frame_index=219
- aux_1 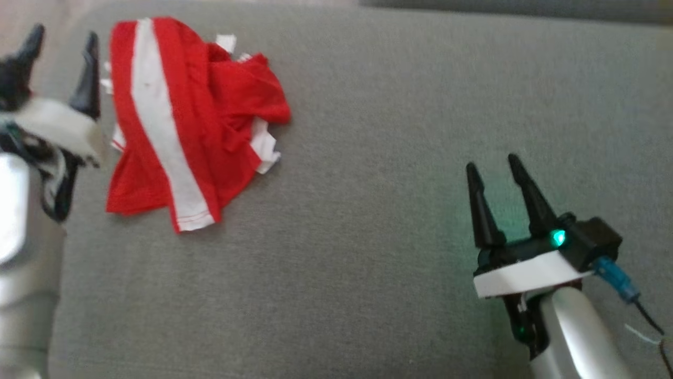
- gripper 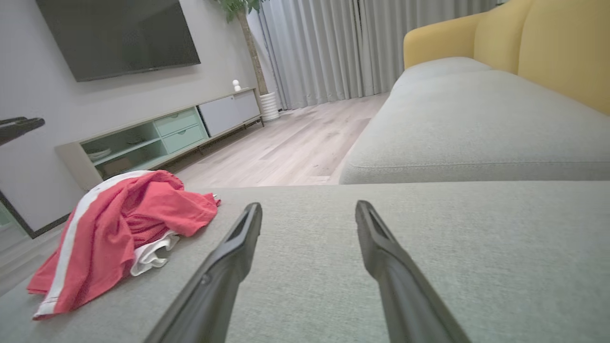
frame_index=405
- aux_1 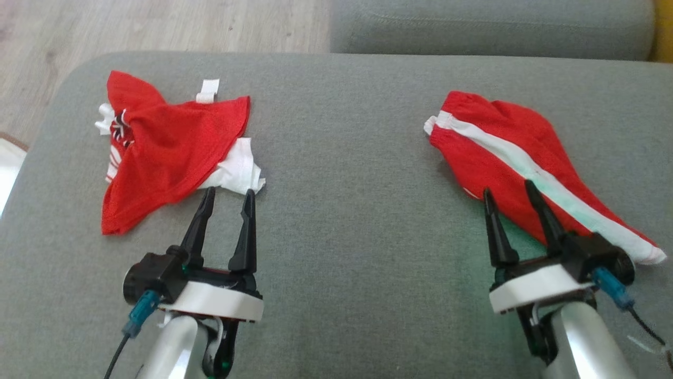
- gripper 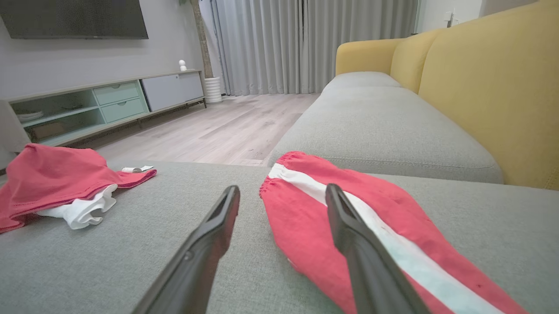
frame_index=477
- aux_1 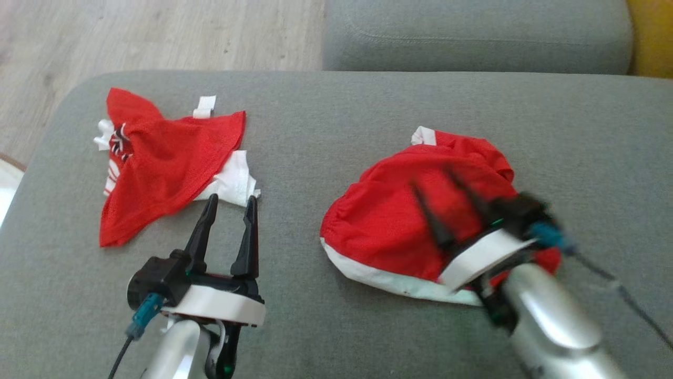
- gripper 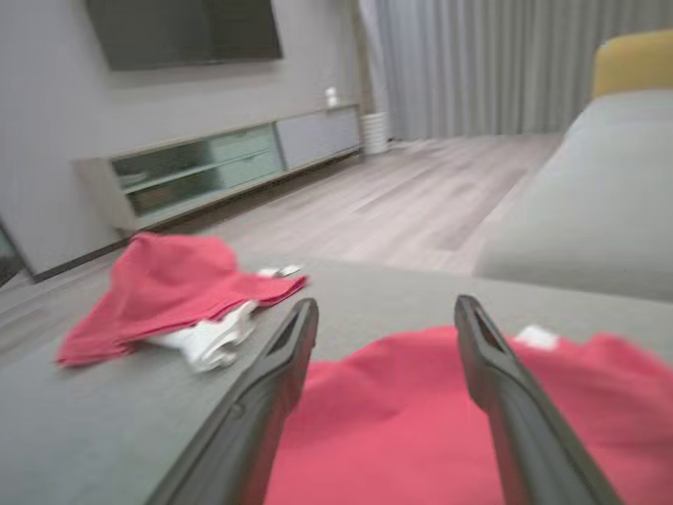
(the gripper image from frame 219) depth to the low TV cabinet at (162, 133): 6 feet
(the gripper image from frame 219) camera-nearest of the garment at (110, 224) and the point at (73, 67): the garment at (110, 224)
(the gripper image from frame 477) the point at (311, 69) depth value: 10 feet
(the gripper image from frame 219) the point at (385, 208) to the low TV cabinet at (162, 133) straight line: 7 feet
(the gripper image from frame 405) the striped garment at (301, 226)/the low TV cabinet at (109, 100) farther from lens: the low TV cabinet
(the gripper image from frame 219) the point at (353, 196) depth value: 1 foot
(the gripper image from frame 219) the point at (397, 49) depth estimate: 10 feet
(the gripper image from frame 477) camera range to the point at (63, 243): 6 feet
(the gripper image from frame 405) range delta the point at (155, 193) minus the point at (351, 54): -7 feet
